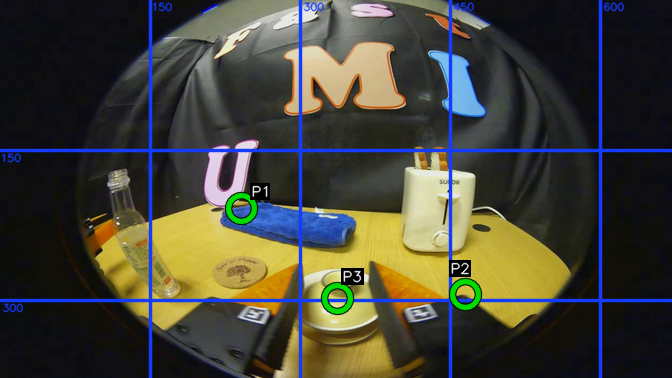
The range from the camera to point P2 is 5.8 in.
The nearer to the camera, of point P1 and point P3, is point P3.
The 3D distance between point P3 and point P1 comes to 17.9 in.
